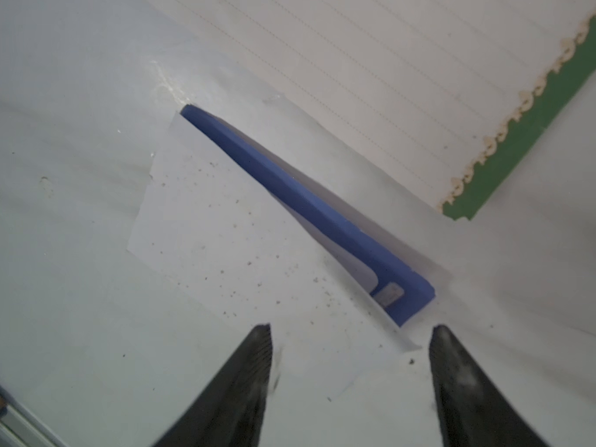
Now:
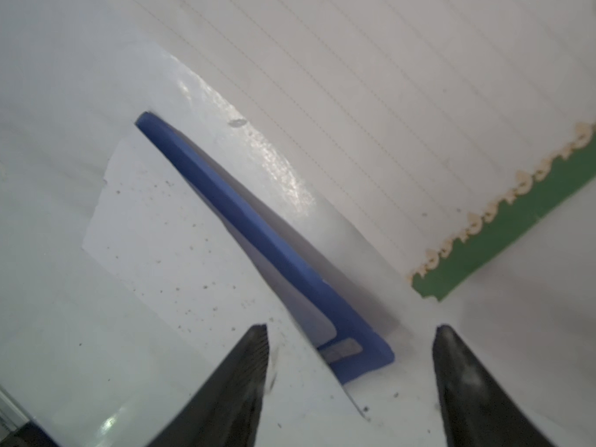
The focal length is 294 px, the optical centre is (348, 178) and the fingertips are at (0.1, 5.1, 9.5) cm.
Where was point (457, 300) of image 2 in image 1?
[484, 223]
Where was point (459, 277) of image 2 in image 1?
[484, 196]
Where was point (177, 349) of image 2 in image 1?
[223, 337]
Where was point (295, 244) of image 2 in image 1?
[332, 202]
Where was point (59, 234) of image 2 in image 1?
[104, 240]
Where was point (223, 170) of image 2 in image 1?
[261, 145]
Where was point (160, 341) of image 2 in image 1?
[206, 332]
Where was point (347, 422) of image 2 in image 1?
[397, 375]
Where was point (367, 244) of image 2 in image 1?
[398, 186]
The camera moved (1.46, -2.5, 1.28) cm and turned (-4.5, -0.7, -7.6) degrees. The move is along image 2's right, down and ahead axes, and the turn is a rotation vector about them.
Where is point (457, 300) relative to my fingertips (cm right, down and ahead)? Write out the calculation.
Match in image 1: (484, 223)
Lens distortion: small
With the camera's turn undone = (484, 223) rotated by (4.5, 0.7, 7.6) degrees = (481, 218)
Disparity in y = 218 - 300 = -82 px
Pixels from centre = 218 - 178 = 40 px
Depth = (focal length * move down - pixels from centre * move ahead) / disparity = (294 * (-2.5) - 40 * 1.28) / (-82) = (-735 - 51.2) / (-82) = -786.2 / (-82) = 9.6 cm
Right of the camera ≈ 3.5 cm
Down from the camera ≈ 3.7 cm
From the fingertips = (right, down, depth) - fingertips = (3.5, 3.7, 9.6) - (0.1, 5.1, 9.5) = (3.4, -1.4, 0.1) cm
Is that point where the fingertips would close? maybe
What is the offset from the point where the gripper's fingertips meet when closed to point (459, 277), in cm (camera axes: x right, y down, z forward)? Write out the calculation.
Match in image 1: (484, 196)
Lens distortion: small
With the camera's turn undone = (484, 196) rotated by (4.5, 0.7, 7.6) degrees = (486, 191)
Disparity in y = 191 - 277 = -86 px
Pixels from centre = 191 - 178 = 13 px
Depth = (focal length * move down - pixels from centre * move ahead) / disparity = (294 * (-2.5) - 13 * 1.28) / (-86) = (-735 - 16.64) / (-86) = -751.64 / (-86) = 8.7 cm
Right of the camera = (x - centre x) * depth / focal length = (459 - 348) * 8.7 / 294 = 3.3 cm
Down from the camera = (y - centre y) * depth / focal length = (277 - 178) * 8.7 / 294 = 2.9 cm
From the fingertips = (right, down, depth) - fingertips = (3.3, 2.9, 8.7) - (0.1, 5.1, 9.5) = (3.2, -2.2, -0.8) cm
Is that point where the fingertips would close? no
